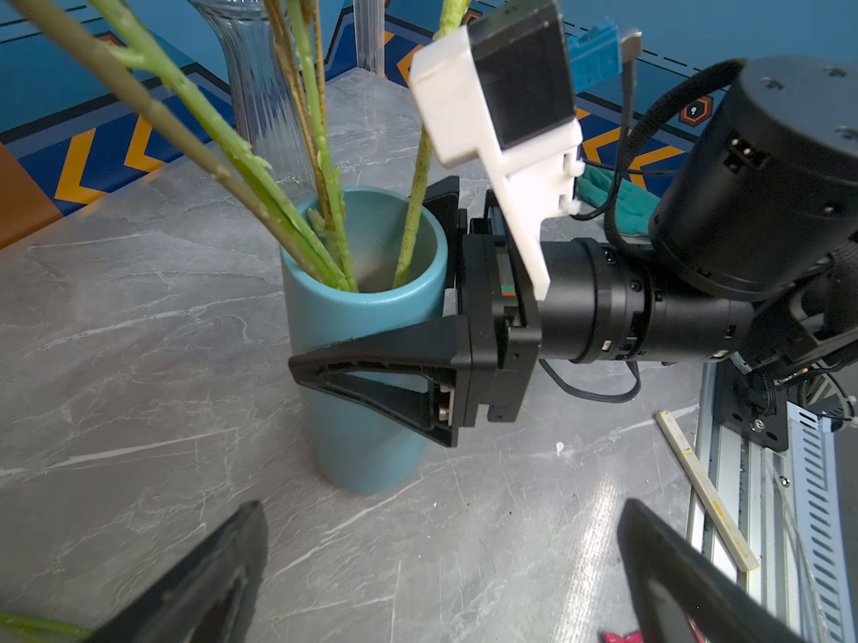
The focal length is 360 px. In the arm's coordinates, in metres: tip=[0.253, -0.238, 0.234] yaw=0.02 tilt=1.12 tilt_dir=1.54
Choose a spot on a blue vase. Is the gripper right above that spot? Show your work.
Blue vase: at (369, 454)
Spot straight below the gripper: (406, 579)
Error right in the picture ~ -0.031 m
Error up in the picture ~ 0.060 m
Picture right, in the arm's axes = (cos(yaw), sin(yaw)) = (cos(0.02), sin(0.02)) = (1.000, 0.020)
Picture up, in the arm's axes = (-sin(yaw), cos(yaw)) = (-0.020, 1.000)
Move = error right * picture right + error up * picture up = -0.031 * (1.000, 0.020) + 0.060 * (-0.020, 1.000) = (-0.032, 0.059) m
New position = tip + move = (0.253, -0.238) + (-0.032, 0.059) = (0.221, -0.179) m
Distance to move = sqrt((-0.032)**2 + 0.059**2) = 0.067 m
Lined up (within 0.02 m)? 0.067 >= 0.02, so no
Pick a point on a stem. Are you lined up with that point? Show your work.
Stem: at (333, 212)
Spot straight below the gripper: (406, 579)
Error right in the picture ~ -0.047 m
Error up in the picture ~ 0.112 m
Picture right, in the arm's axes = (cos(yaw), sin(yaw)) = (cos(0.02), sin(0.02)) = (1.000, 0.020)
Picture up, in the arm's axes = (-sin(yaw), cos(yaw)) = (-0.020, 1.000)
Move = error right * picture right + error up * picture up = -0.047 * (1.000, 0.020) + 0.112 * (-0.020, 1.000) = (-0.049, 0.111) m
New position = tip + move = (0.253, -0.238) + (-0.049, 0.111) = (0.204, -0.127) m
Distance to move = sqrt((-0.049)**2 + 0.111**2) = 0.121 m
Lined up (within 0.02 m)? 0.121 >= 0.02, so no
